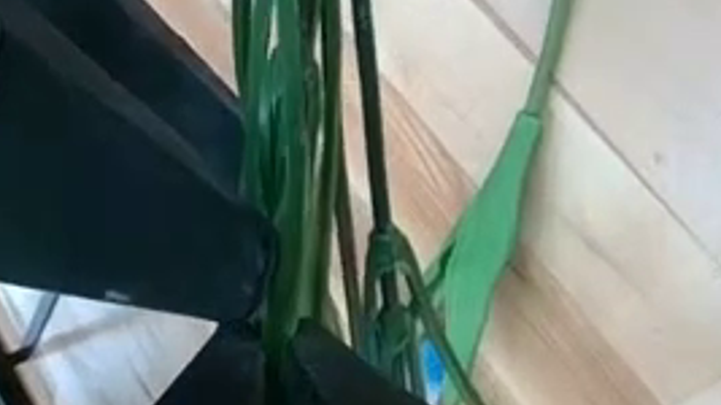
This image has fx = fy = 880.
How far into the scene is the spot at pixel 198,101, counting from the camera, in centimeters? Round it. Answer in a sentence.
The spot at pixel 198,101 appears at a camera distance of 13 centimeters.
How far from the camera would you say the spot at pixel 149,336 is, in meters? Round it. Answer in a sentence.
Relative to the camera, the spot at pixel 149,336 sits at a depth of 0.47 meters.
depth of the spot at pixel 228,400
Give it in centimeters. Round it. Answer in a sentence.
The depth of the spot at pixel 228,400 is 8 centimeters.
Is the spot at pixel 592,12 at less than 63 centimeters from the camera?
Yep
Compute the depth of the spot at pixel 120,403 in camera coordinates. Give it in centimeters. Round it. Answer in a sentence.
The spot at pixel 120,403 is at a depth of 51 centimeters.
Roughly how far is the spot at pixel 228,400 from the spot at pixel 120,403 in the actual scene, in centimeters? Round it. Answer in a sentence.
The distance of the spot at pixel 228,400 from the spot at pixel 120,403 is about 47 centimeters.
